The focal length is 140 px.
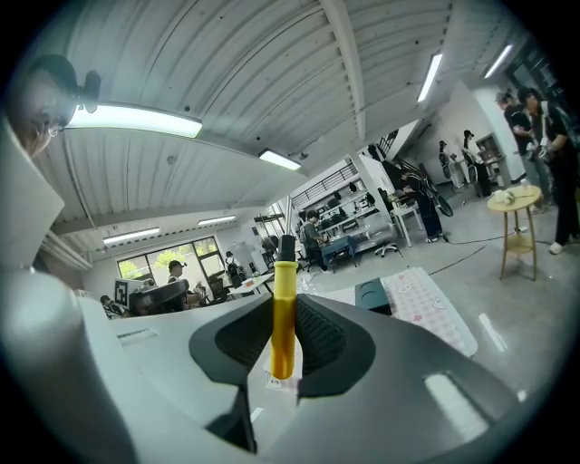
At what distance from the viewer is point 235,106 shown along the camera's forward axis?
4.031 feet

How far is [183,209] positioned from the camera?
8.877ft

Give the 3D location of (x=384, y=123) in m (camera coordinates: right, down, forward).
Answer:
(2.628, -2.827, 2.664)

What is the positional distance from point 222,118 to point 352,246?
10.857 ft

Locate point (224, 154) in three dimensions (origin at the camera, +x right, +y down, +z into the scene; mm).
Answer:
(-1005, -1205, 1948)

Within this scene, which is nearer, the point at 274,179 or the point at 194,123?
the point at 194,123

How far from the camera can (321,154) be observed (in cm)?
342.4

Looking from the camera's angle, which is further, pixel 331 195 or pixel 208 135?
pixel 331 195

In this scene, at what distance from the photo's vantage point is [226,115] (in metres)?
1.29

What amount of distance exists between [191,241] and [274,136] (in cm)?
455.6

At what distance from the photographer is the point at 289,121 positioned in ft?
6.09

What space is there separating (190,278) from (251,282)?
10.623 feet

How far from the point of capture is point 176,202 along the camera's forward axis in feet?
7.99

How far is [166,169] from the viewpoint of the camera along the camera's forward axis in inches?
60.85

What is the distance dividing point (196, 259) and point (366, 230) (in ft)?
18.13

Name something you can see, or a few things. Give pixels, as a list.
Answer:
- yellow handle [284,317]

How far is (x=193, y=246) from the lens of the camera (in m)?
4.49

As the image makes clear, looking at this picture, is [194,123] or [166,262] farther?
[166,262]
